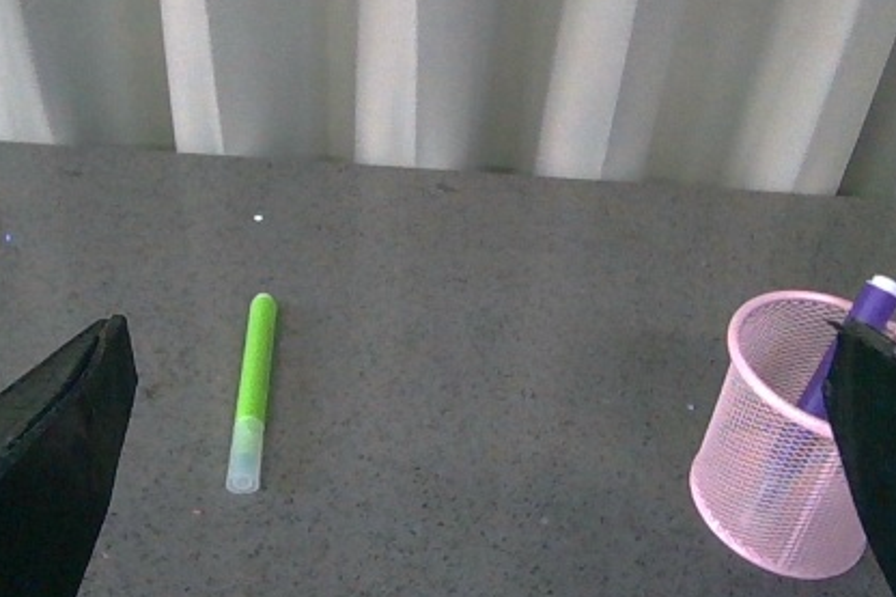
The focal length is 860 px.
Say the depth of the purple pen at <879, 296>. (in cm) About 37.7 cm.
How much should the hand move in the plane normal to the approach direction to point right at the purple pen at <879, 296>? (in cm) Right by 20.6 cm, then down by 16.6 cm.
